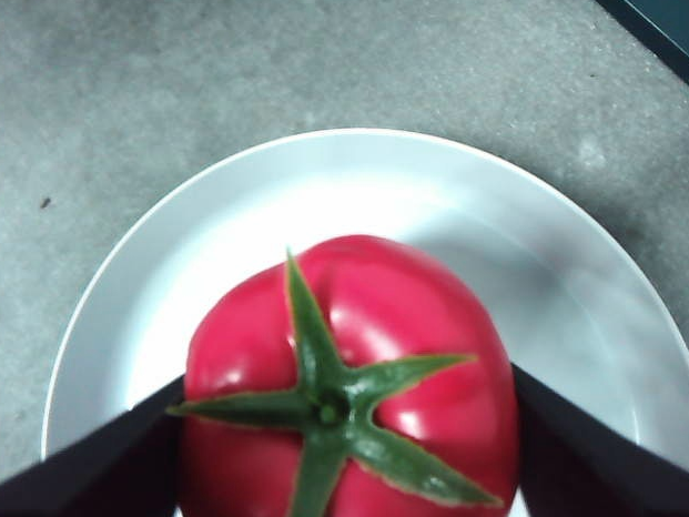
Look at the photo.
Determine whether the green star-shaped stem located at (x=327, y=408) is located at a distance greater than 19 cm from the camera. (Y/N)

N

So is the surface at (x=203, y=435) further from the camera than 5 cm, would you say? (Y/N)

Y

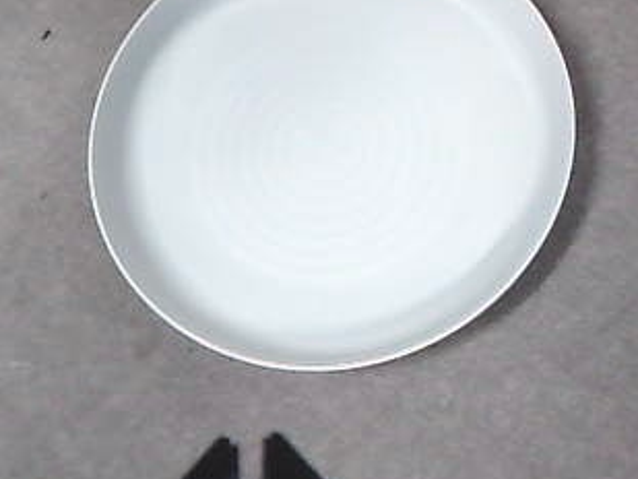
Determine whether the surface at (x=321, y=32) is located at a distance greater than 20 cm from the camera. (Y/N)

Y

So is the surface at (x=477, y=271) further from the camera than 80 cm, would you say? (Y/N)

N

